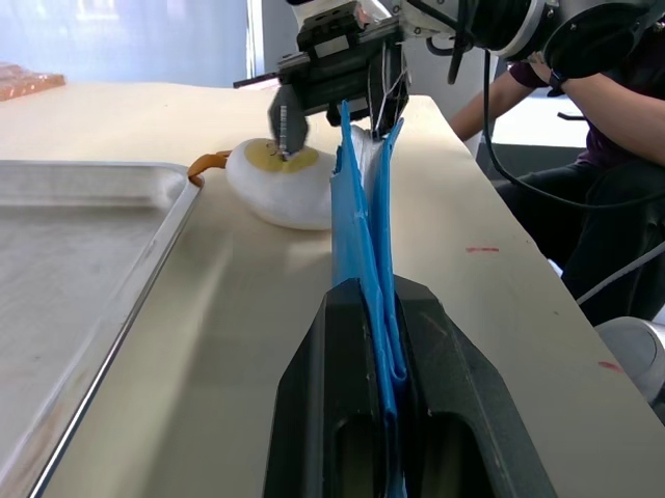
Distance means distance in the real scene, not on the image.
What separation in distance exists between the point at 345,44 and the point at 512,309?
165 millimetres

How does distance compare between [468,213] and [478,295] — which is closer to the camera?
[478,295]

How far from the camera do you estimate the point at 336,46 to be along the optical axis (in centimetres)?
22.6

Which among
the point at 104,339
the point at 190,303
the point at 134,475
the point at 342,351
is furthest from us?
the point at 190,303

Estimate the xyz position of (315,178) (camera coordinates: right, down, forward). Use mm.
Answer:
(-11, -42, 245)

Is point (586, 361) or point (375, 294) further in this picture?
point (586, 361)

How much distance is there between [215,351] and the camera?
0.163 meters

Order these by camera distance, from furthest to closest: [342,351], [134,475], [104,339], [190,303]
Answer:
[190,303]
[104,339]
[134,475]
[342,351]

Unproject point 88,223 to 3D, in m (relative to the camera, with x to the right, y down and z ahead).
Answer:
(-0.149, -0.015, 0.247)

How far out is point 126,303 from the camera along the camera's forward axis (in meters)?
0.168

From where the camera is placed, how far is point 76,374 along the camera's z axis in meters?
0.137

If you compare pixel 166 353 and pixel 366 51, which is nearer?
pixel 166 353

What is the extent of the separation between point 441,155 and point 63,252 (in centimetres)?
30.9

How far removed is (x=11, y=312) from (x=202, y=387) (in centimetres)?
10.2

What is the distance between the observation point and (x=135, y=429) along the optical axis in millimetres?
132

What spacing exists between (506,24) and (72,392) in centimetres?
31.7

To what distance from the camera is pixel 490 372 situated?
64 millimetres

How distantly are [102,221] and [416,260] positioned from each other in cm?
19.0

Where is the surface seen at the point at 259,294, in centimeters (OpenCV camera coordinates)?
(-3.6, 2.2, 19.5)

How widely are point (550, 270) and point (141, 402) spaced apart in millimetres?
206

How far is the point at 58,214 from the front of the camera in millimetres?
258

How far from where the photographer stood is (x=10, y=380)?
0.147 m

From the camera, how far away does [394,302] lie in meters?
0.074
